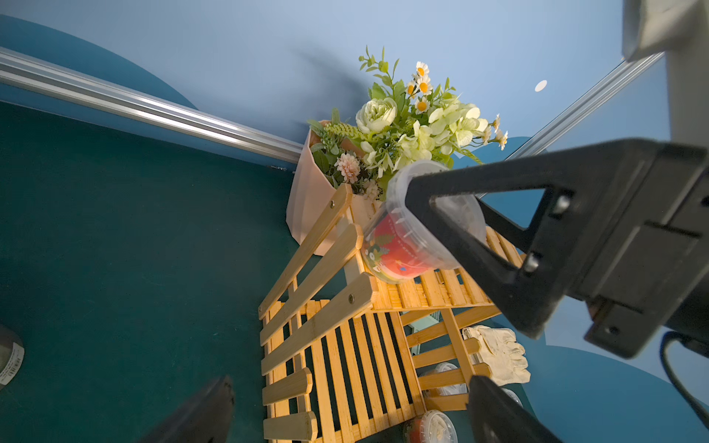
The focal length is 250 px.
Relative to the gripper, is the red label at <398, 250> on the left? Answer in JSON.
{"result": false}

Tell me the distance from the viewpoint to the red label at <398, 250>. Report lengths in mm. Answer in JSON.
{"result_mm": 160}

